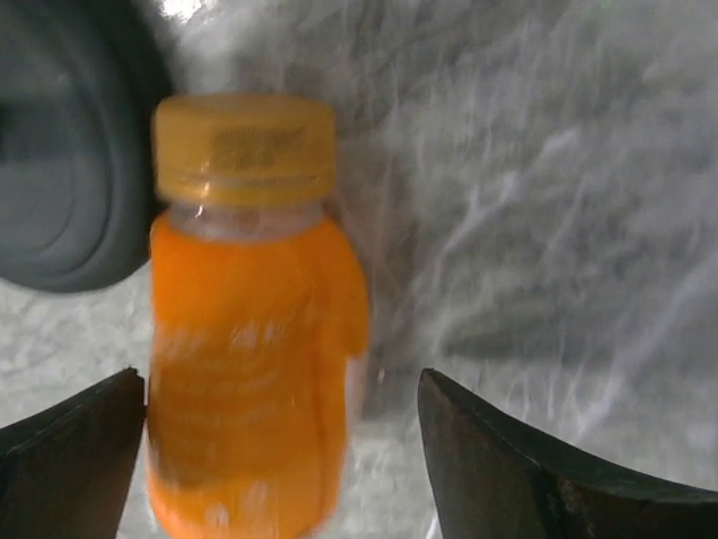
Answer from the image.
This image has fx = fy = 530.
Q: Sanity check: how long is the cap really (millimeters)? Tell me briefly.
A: I'd say 40 millimeters.
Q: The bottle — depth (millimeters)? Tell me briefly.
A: The bottle sits about 113 millimeters away.
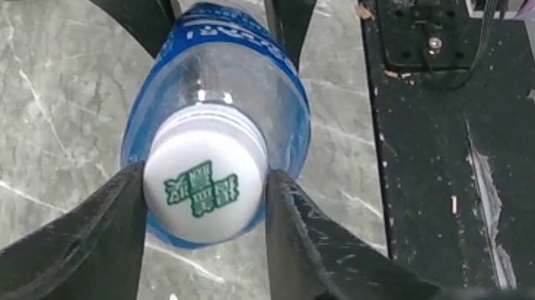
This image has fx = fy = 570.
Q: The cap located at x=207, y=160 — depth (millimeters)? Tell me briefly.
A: The cap located at x=207, y=160 sits about 134 millimeters away.
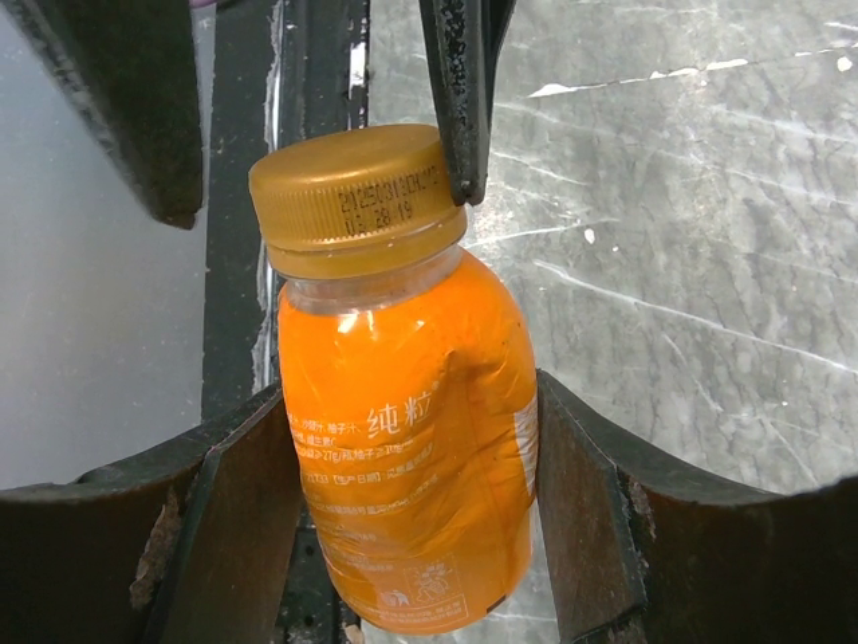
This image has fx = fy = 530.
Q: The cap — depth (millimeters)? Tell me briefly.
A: The cap sits about 85 millimeters away.
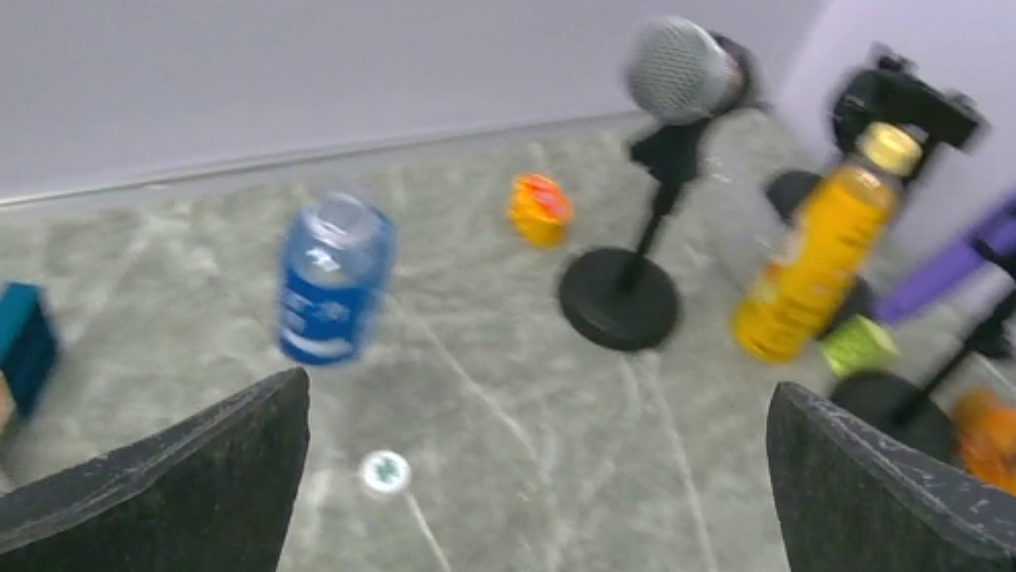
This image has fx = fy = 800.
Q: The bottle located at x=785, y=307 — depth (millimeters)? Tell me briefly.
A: The bottle located at x=785, y=307 sits about 632 millimeters away.
